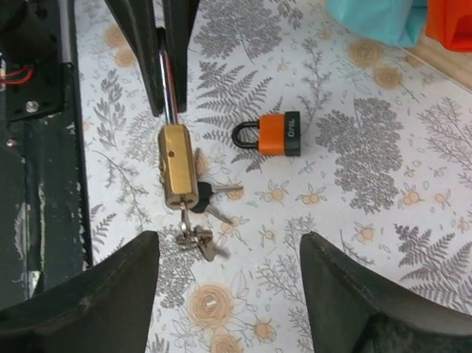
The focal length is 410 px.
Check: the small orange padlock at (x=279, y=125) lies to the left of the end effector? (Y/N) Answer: N
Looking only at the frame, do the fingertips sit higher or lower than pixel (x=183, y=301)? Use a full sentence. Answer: The fingertips are higher in the frame.
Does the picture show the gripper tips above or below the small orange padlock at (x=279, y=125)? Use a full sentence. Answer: In the picture, the gripper tips are below the small orange padlock at (x=279, y=125).
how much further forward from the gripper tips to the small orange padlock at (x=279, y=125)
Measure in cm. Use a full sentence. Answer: Depth-wise, along the approach, the small orange padlock at (x=279, y=125) lies in front of the fingers by 24.2cm.
